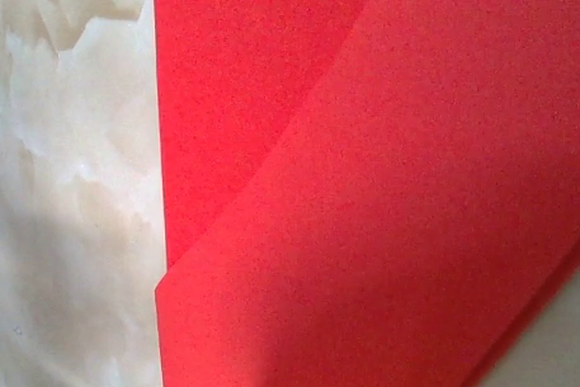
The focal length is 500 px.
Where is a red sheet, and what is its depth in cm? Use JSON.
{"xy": [480, 118], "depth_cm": 5.4}
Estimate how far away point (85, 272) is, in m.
0.131
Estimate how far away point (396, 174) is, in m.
0.062
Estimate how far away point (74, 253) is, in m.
0.133
